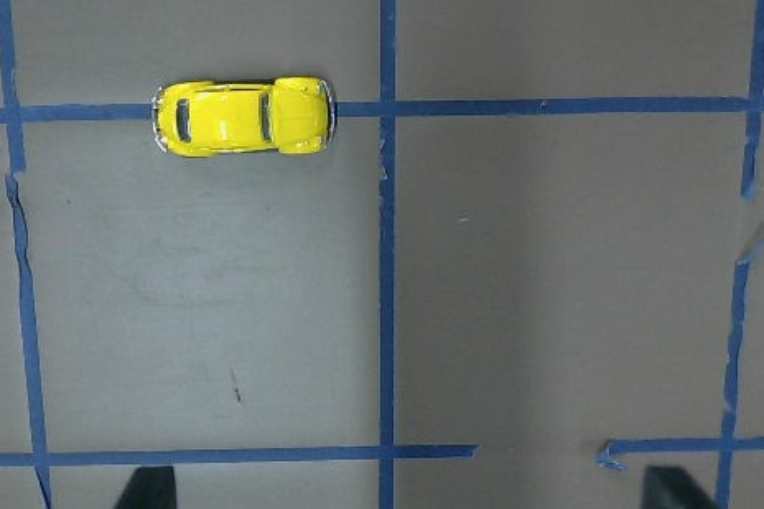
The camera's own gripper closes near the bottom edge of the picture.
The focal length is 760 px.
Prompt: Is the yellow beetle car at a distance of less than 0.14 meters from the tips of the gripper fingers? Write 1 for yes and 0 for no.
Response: 0

